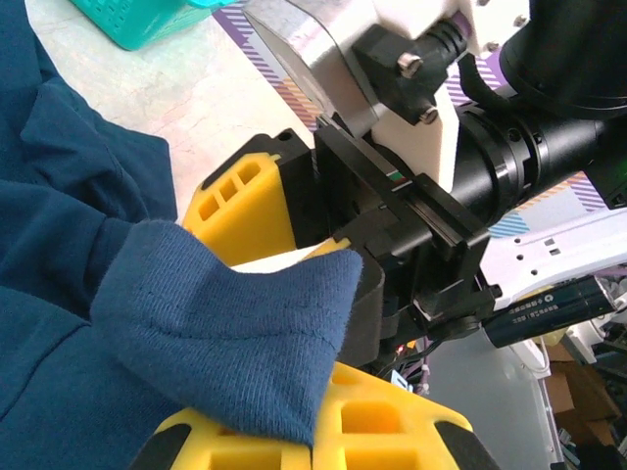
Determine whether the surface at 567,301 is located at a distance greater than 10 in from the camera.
Yes.
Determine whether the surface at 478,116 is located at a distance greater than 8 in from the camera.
No.
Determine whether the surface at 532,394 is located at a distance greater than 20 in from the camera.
Yes.
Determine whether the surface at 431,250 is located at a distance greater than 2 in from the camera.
Yes.
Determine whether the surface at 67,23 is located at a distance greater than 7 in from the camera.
Yes.
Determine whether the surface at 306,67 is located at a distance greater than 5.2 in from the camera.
No.
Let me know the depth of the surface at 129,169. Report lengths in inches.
Approximately 11.9 in.
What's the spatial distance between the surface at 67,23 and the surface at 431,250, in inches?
Approximately 15.8 in.
